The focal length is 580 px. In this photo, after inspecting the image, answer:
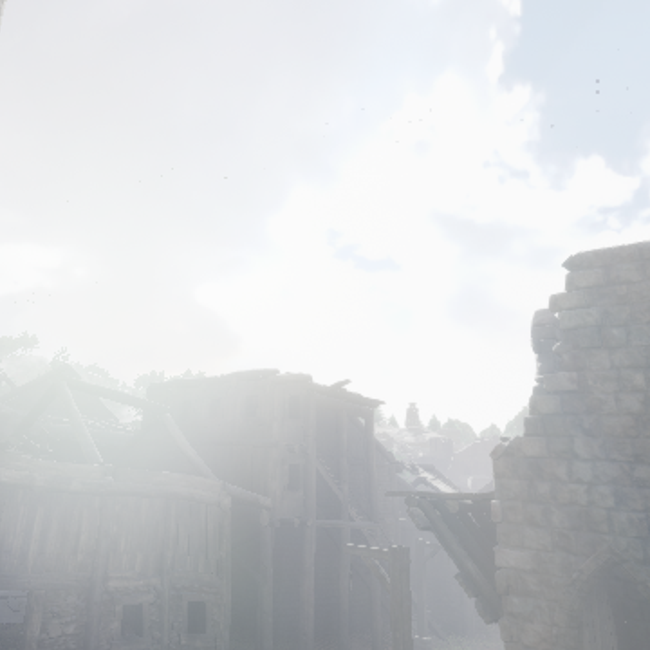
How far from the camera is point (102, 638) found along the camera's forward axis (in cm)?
1628

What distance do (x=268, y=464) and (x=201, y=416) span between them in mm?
4905

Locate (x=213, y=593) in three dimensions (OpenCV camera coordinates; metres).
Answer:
(-3.87, 8.77, 19.55)

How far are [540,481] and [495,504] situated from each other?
994 mm

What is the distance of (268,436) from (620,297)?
48.5ft

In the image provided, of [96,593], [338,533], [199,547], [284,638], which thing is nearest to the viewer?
[96,593]

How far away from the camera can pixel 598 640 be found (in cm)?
1209

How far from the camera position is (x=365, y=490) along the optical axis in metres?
31.4

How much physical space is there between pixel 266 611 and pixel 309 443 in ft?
21.6

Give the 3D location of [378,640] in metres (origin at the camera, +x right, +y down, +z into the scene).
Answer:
(1.90, 13.23, 26.48)

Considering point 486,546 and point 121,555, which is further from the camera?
point 121,555

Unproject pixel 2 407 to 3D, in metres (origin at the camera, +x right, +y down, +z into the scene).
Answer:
(-18.36, 4.63, 30.65)

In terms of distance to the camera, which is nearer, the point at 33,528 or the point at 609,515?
the point at 609,515

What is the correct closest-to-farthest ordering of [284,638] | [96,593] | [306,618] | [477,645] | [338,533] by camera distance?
1. [96,593]
2. [306,618]
3. [284,638]
4. [338,533]
5. [477,645]

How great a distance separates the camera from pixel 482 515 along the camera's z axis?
52.7 feet

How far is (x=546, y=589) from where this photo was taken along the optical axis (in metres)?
11.9

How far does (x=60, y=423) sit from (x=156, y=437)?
14.0 metres

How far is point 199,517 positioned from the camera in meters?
19.6

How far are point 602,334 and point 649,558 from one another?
3931 millimetres

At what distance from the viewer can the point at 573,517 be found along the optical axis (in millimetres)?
11931

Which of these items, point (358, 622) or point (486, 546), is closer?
point (486, 546)

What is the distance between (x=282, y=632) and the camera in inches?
986

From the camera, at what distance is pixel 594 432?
474 inches
